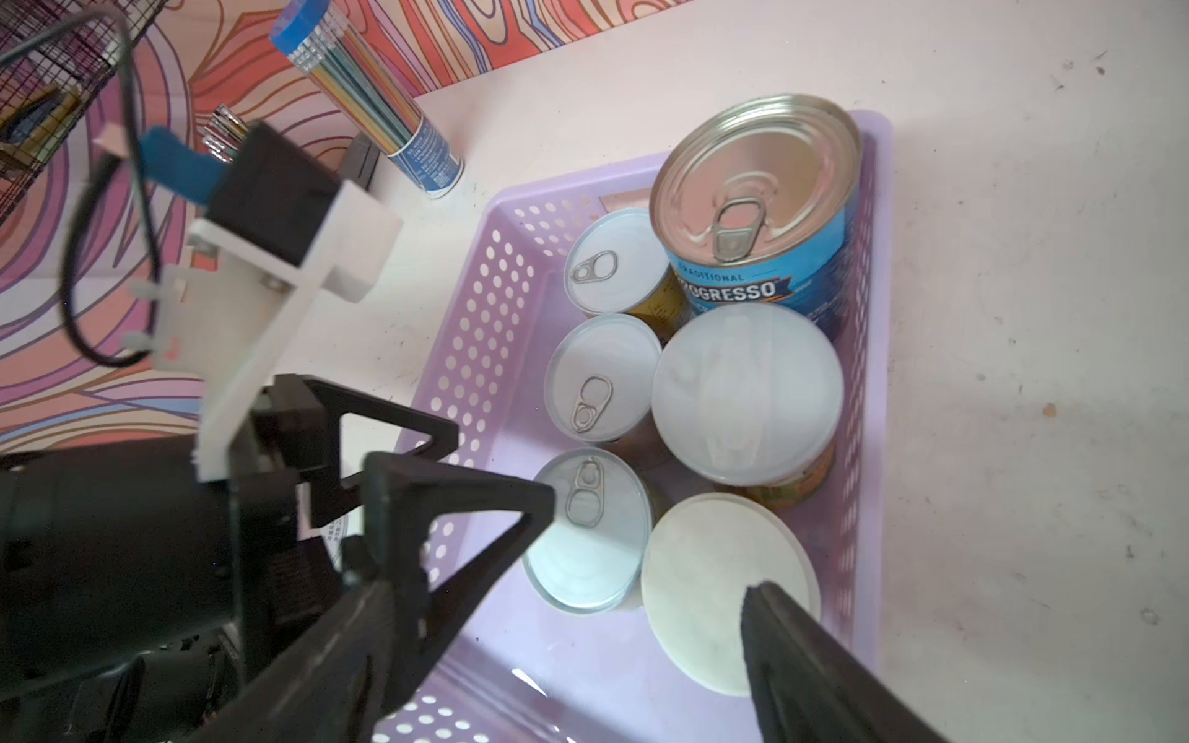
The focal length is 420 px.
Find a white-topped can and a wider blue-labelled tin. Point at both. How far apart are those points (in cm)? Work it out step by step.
White-topped can: at (749, 369), depth ≈ 17.7 cm
Wider blue-labelled tin: at (757, 181), depth ≈ 18.5 cm
Offset in the image plane ≈ 7.8 cm
Depth offset = 18.5 - 17.7 = 0.8 cm
Total distance = √(offset in the image plane² + depth offset²) = √(7.8² + 0.8²) = 7.8 cm
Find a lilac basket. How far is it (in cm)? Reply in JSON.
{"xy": [542, 674], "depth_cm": 25.5}
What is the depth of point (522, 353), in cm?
36.1
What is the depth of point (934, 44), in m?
0.293
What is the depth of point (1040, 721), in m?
0.161
